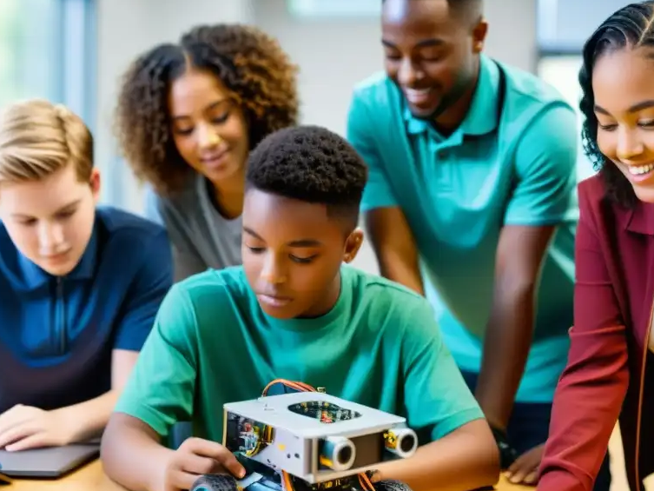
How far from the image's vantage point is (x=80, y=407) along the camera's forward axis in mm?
1727

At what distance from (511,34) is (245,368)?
4375mm

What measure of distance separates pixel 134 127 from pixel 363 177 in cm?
83

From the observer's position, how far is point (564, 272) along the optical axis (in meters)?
2.06

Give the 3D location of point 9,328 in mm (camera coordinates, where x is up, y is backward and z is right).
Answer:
(-153, -1836, -579)

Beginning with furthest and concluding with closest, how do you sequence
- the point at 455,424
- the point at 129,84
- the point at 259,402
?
the point at 129,84, the point at 455,424, the point at 259,402

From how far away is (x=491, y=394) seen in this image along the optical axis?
5.70 feet

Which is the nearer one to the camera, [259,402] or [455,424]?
[259,402]

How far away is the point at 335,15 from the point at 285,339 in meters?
4.61

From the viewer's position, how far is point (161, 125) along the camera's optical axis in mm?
2089

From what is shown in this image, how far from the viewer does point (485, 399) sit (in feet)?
5.68

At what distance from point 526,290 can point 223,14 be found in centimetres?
430

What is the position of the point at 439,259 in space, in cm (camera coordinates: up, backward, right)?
(-3, -204, 23)

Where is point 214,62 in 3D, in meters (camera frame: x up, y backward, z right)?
(0.38, -2.06, -0.23)

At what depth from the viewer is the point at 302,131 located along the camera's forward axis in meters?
1.47

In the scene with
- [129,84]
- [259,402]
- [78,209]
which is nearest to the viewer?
[259,402]

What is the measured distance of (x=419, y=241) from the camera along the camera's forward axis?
6.65ft

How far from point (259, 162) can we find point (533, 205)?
0.65 metres

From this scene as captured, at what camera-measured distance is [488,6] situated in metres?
5.50

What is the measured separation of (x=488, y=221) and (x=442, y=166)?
142mm

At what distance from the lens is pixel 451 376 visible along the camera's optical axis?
152 cm

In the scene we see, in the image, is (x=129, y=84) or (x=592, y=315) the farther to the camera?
(x=129, y=84)

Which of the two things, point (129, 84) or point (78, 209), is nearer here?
point (78, 209)
